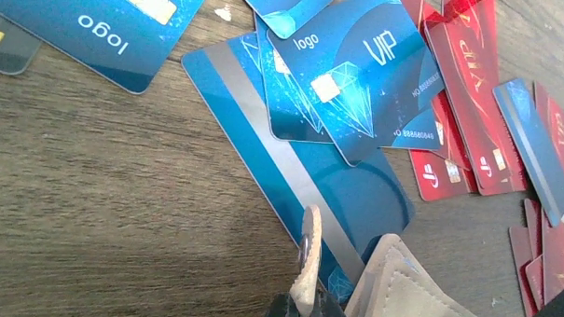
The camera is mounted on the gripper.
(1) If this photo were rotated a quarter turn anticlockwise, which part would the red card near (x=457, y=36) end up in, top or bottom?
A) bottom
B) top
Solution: B)
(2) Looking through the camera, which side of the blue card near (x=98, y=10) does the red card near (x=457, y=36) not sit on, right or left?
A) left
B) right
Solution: A)
